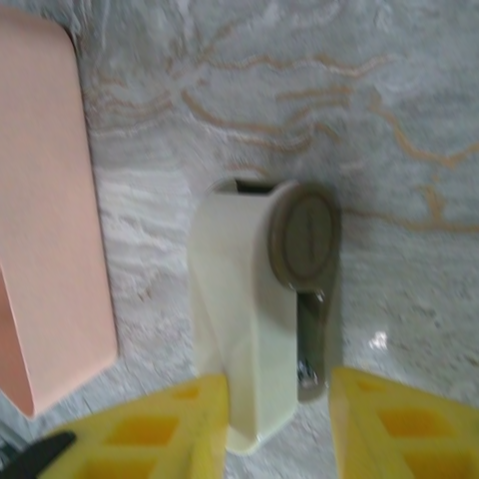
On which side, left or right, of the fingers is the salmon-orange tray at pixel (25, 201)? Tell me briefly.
Left!
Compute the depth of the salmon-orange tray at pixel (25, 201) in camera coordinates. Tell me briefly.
Estimated at 5.9 inches.
